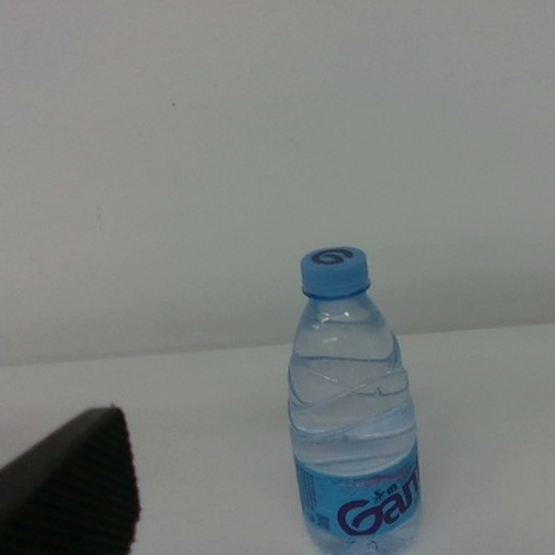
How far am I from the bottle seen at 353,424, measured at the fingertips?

about 20.7 centimeters

